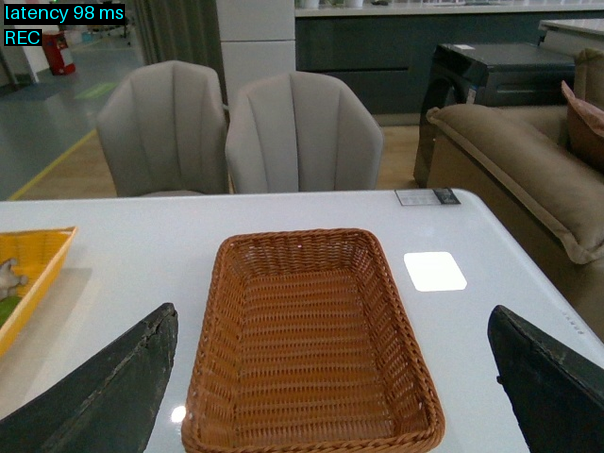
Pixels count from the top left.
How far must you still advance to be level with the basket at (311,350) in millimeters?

264 mm

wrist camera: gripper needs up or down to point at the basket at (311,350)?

Down

